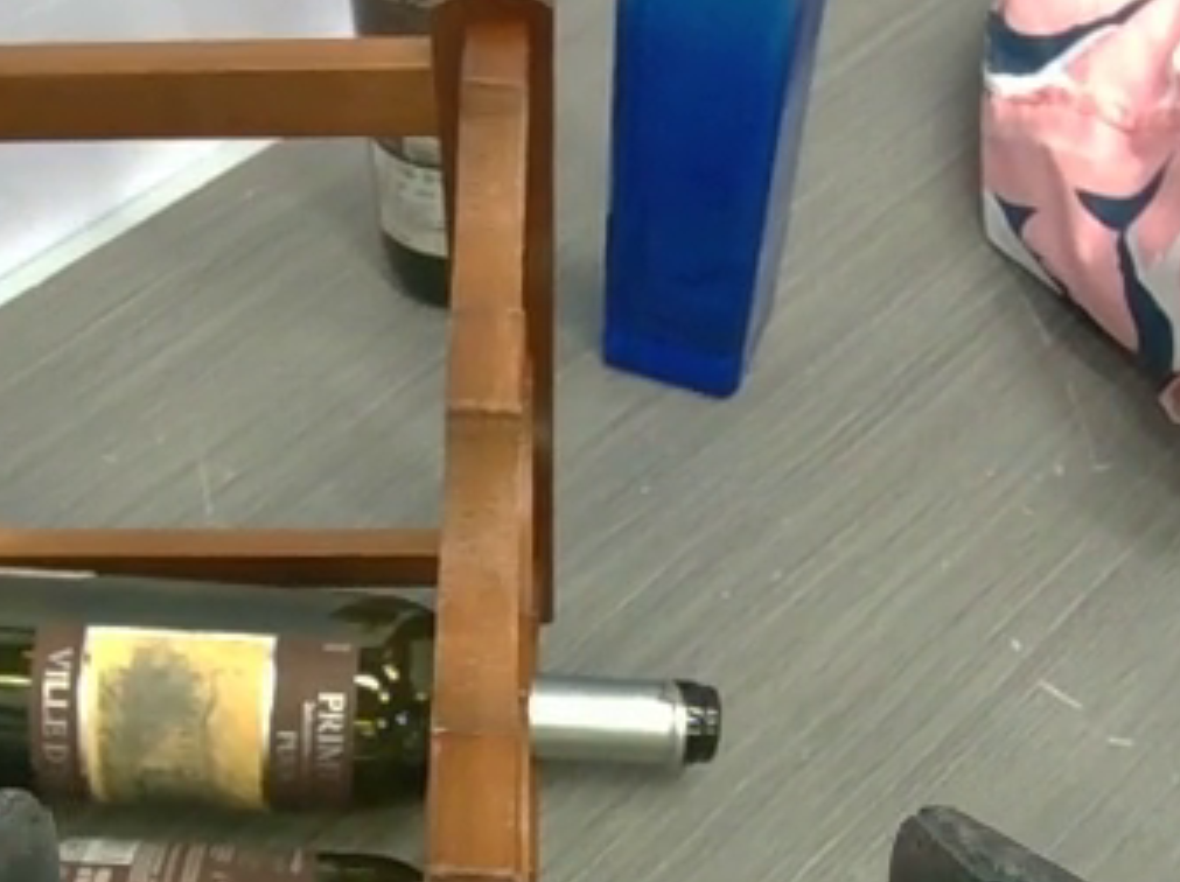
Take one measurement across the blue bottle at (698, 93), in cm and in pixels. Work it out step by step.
True span ≈ 6.3 cm
Endpoints: (615, 90), (804, 99)
Span in the image = √((804 − 615)² + (99 − 90)²) = 189 px
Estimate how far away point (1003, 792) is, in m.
0.53
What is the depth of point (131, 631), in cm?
47.3
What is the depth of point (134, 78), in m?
0.37
